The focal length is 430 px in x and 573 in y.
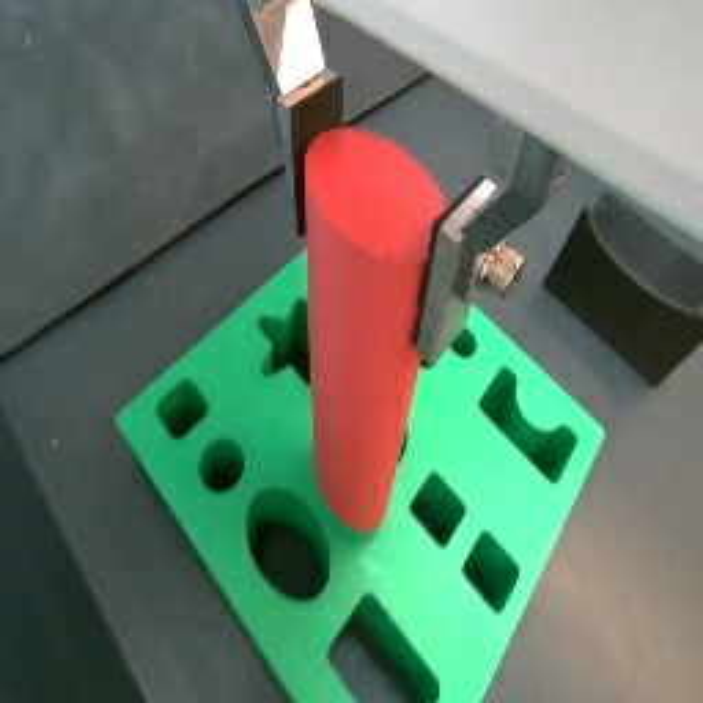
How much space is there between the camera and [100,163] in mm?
345

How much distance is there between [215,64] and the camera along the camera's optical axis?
0.392 meters

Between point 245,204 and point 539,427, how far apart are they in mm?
306

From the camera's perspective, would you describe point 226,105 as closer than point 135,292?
No

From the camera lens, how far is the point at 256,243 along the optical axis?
405 mm

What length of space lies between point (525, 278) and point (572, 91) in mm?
390

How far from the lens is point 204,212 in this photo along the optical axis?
40.5cm

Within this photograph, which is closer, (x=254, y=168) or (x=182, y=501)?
(x=182, y=501)

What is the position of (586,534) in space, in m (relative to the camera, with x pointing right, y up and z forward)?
(0.180, -0.100, 0.316)

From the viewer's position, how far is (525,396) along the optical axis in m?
0.302

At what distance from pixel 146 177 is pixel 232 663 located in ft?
0.971

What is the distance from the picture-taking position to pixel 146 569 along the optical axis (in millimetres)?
274

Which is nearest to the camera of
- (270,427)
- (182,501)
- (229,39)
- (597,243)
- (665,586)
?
(182,501)

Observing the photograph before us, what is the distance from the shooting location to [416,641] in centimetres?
22.8

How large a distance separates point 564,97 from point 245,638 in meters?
0.273

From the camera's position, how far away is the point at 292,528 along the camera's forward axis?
291 mm

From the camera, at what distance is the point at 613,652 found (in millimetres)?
284

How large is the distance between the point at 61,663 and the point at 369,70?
1.615ft

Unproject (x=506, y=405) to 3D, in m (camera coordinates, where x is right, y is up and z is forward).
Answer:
(0.121, -0.028, 0.318)

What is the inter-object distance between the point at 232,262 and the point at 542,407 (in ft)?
0.897

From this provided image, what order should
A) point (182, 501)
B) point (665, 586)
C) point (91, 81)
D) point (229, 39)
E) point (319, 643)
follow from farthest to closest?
point (229, 39) > point (91, 81) > point (665, 586) > point (182, 501) > point (319, 643)

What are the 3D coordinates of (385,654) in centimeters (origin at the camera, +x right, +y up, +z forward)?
(2.7, -14.1, 26.8)

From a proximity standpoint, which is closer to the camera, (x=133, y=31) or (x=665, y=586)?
(x=665, y=586)
